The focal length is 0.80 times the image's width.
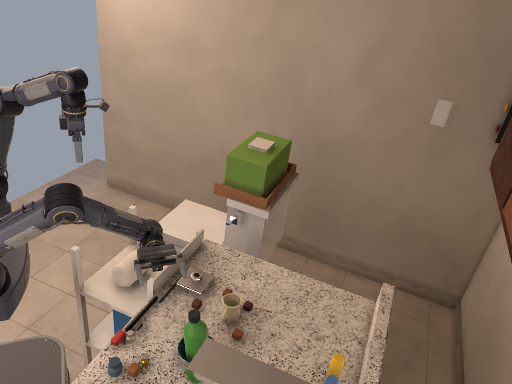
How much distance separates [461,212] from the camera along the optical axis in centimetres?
256.1

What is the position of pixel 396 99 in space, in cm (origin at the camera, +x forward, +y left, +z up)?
(242.6, -83.0, 54.7)

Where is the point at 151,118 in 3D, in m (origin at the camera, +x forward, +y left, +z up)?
(3.174, 0.808, 0.568)

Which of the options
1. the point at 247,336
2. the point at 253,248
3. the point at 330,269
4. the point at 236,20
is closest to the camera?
the point at 247,336

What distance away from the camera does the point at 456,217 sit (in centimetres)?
258.7

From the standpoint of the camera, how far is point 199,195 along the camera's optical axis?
331.5 centimetres

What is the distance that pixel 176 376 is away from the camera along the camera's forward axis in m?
1.196

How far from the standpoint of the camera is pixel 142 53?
2959 millimetres

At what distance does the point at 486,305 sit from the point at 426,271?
555mm

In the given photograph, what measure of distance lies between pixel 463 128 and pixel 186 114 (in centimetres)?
184.6

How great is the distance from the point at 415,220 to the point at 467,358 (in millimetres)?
856

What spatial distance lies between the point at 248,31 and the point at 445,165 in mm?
1470

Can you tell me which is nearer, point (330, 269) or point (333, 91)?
point (333, 91)

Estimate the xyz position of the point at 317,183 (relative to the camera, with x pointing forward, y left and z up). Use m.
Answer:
(2.861, -0.428, 0.059)

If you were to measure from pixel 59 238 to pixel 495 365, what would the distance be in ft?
9.067

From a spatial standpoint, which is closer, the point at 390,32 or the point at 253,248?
the point at 253,248

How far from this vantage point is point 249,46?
103.65 inches

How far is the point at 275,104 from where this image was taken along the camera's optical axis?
273.2cm

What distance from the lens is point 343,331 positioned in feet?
4.674

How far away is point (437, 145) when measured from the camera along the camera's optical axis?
2.447 meters

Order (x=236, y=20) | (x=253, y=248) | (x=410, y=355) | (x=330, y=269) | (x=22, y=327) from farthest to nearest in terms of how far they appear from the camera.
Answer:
(x=330, y=269) > (x=236, y=20) > (x=410, y=355) > (x=22, y=327) > (x=253, y=248)

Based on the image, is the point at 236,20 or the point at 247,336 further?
the point at 236,20

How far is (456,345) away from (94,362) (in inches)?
86.86
